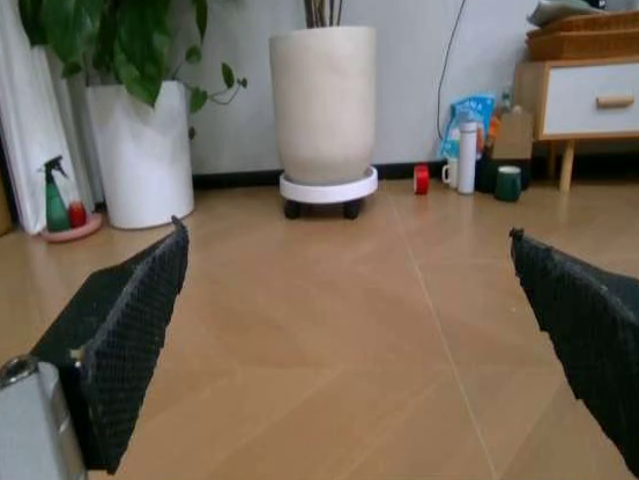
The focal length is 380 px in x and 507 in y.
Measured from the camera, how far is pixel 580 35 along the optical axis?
4.622 ft

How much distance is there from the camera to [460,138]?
1.579m

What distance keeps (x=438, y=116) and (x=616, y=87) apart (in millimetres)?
671

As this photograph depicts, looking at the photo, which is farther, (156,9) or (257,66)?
(257,66)

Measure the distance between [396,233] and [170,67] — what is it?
4.260ft

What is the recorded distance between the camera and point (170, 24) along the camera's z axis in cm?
177.1

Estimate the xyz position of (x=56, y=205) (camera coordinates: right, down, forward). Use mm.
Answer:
(-1017, -100, 1398)

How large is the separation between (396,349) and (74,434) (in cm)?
73.4

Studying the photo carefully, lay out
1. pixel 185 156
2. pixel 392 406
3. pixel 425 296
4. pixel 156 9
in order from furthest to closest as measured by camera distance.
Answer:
1. pixel 185 156
2. pixel 156 9
3. pixel 425 296
4. pixel 392 406

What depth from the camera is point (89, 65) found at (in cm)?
146.6

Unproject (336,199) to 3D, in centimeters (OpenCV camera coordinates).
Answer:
(6.5, -11.1, 136.6)

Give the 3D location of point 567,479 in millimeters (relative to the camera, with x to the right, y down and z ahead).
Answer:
(339, 245, 513)

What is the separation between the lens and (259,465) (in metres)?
0.551

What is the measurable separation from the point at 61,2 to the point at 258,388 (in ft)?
3.733

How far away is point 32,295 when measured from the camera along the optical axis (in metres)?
1.045

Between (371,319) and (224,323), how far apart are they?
342 millimetres

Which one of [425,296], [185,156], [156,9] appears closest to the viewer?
[425,296]

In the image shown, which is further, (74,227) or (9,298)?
(74,227)

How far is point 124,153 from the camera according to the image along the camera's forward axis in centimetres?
138.5

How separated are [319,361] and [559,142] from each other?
149.6 cm

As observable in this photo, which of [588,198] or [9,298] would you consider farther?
[588,198]

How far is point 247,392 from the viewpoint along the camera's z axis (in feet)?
2.224

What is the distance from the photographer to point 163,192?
1.468 meters
